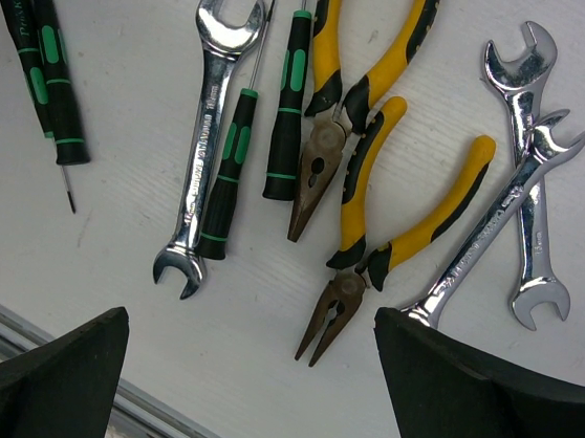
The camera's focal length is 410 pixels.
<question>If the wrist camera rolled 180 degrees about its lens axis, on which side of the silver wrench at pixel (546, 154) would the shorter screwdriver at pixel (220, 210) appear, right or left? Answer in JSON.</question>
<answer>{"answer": "right"}</answer>
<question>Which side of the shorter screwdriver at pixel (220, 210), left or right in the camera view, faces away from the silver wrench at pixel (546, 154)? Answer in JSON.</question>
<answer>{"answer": "left"}</answer>
